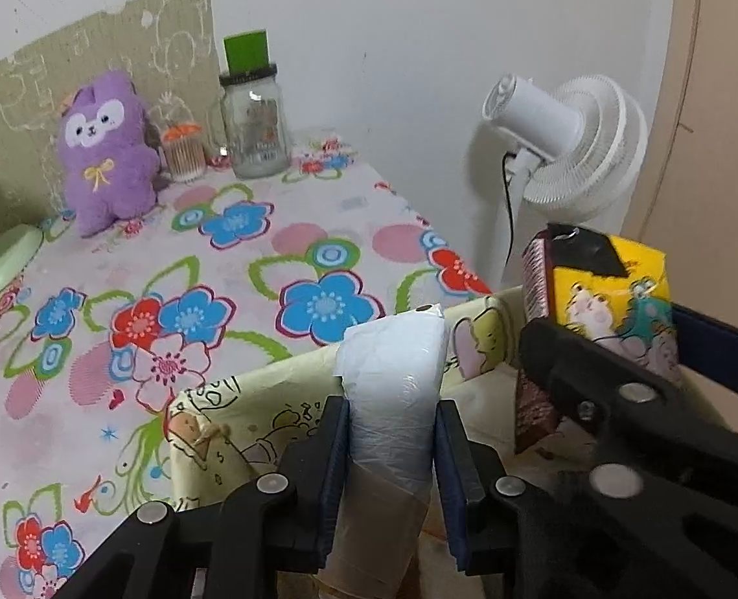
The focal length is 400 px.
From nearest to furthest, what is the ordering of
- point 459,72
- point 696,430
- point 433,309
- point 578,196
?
point 696,430 < point 433,309 < point 578,196 < point 459,72

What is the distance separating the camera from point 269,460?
0.548 feet

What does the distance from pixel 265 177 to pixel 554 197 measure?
1.497 ft

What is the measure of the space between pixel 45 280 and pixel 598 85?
87.1cm

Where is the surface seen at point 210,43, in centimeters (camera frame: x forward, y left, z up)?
(46.0, 23.5, 37.1)

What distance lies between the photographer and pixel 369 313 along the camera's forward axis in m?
0.30

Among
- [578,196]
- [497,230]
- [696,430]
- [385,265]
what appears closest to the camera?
[696,430]

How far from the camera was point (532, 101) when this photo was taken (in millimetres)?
528

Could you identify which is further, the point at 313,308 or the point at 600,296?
the point at 313,308

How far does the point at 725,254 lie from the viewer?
2.322 ft

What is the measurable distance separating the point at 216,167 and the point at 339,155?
0.596 feet

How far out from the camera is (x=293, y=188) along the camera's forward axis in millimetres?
461

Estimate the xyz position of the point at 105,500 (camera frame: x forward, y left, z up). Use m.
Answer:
(0.191, 0.171, -0.127)

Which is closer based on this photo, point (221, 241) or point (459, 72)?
point (221, 241)

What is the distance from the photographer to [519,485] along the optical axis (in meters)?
0.07

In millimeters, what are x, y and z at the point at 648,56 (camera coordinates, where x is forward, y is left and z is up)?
(713, -729, 652)

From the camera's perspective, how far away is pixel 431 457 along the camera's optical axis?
4.26 inches

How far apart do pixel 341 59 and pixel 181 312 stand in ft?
1.55

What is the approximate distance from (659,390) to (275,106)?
19.15 inches

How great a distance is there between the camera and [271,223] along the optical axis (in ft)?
1.32

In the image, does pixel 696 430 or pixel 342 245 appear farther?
pixel 342 245

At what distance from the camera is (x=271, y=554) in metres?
0.07

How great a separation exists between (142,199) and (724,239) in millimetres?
1214
